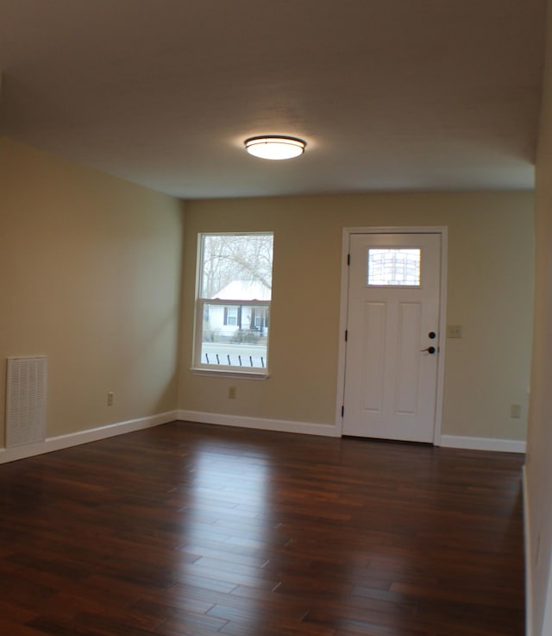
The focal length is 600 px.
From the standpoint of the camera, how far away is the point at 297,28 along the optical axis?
2.42 meters

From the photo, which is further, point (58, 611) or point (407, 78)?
point (407, 78)

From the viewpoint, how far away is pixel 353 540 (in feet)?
10.2

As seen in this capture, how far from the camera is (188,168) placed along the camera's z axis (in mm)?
4926

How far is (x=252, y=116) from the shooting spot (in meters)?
3.56

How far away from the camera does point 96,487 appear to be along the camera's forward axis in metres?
3.83

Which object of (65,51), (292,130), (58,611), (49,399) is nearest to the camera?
(58,611)

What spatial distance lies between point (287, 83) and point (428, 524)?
252 centimetres

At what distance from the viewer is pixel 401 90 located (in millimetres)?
3072

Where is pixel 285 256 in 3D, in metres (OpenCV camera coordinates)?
(0.10, -0.62, 6.01)

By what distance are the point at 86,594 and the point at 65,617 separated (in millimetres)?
189

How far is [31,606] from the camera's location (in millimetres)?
2287

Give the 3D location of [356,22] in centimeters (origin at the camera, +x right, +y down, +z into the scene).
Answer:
(32, -116, 235)

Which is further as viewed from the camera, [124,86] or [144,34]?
[124,86]

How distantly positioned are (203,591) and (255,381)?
144 inches

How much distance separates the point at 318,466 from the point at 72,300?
2391 millimetres

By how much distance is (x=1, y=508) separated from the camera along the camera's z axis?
3.34 meters

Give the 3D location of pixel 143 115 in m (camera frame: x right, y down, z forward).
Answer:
(-0.79, -1.21, 3.58)

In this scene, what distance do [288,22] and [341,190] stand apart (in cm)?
327

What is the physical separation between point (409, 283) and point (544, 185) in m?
2.62

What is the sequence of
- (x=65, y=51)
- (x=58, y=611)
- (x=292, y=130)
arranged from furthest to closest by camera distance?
(x=292, y=130) → (x=65, y=51) → (x=58, y=611)

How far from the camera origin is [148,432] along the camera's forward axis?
5.64m

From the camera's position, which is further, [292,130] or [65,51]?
[292,130]
